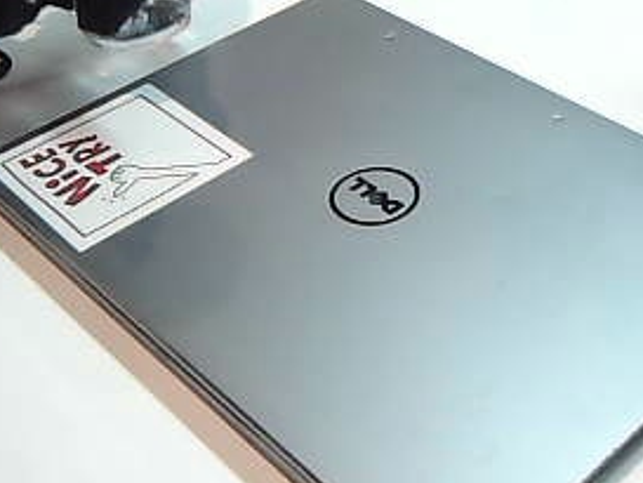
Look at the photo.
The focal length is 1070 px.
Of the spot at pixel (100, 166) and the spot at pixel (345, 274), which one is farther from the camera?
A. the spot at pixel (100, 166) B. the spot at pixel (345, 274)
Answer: A. the spot at pixel (100, 166)
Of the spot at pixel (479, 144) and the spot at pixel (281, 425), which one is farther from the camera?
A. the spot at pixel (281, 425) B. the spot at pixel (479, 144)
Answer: B. the spot at pixel (479, 144)
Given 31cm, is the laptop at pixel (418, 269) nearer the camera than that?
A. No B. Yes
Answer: A. No
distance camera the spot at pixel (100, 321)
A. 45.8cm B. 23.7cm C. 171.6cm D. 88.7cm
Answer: A. 45.8cm
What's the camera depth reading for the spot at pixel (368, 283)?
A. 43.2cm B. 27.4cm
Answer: A. 43.2cm
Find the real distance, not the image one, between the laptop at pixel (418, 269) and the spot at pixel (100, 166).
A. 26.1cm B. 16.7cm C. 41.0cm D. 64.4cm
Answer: B. 16.7cm
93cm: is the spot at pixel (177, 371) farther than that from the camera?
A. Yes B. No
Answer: B. No
